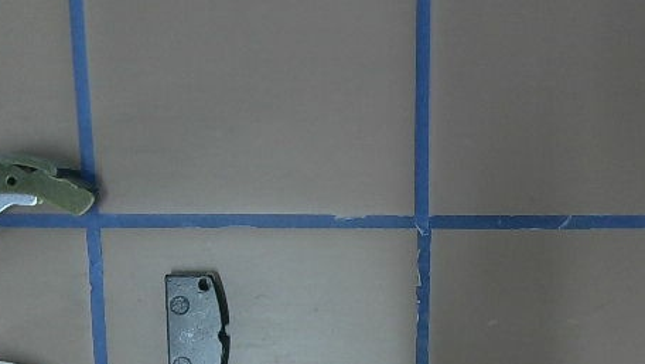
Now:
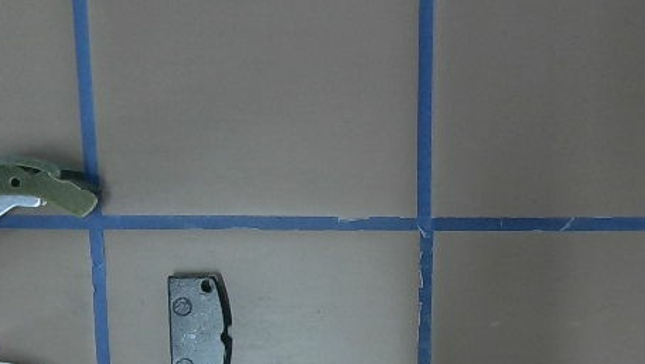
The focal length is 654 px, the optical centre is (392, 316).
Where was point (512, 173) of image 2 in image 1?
[510, 171]
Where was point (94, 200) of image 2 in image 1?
[90, 198]
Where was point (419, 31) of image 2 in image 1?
[416, 29]
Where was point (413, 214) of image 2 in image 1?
[411, 212]
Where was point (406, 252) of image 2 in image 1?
[404, 251]
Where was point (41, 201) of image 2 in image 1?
[38, 200]
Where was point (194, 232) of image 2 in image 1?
[191, 231]
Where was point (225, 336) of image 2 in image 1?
[223, 334]
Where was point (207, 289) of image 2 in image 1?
[204, 288]
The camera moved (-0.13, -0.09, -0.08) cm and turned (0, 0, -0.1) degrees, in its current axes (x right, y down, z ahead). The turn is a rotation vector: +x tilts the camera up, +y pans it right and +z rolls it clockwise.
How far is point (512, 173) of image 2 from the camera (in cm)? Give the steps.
Same point in image 1: (510, 171)
Lens distortion: small
Corrected for the turn = (510, 171) rotated by (0, 0, 0.1) degrees = (510, 171)
Disparity in x = 510 − 512 = -2 px, too small to triangulate
Estimated depth ≈ 46.9 cm
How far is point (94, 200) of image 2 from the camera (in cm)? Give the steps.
Same point in image 1: (90, 198)
Lens distortion: small
Corrected for the turn = (90, 198) rotated by (0, 0, 0.1) degrees = (90, 197)
Disparity in x = 90 − 94 = -4 px, too small to triangulate
Estimated depth ≈ 45.3 cm
